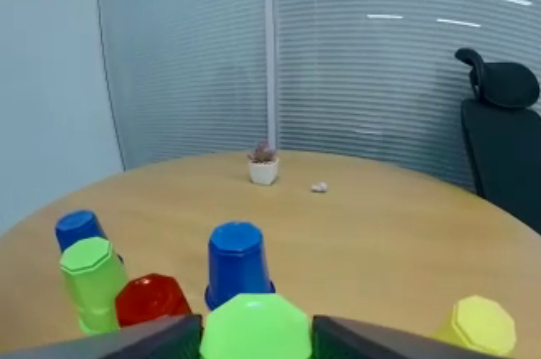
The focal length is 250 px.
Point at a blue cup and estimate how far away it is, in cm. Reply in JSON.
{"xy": [238, 244], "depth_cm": 21.0}
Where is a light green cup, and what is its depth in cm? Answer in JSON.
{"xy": [91, 267], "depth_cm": 18.2}
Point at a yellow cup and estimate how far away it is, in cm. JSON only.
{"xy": [465, 333], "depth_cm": 11.2}
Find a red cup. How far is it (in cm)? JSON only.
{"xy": [149, 297], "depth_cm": 15.4}
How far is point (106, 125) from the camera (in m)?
1.455
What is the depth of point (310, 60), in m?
0.854
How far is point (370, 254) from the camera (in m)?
0.300
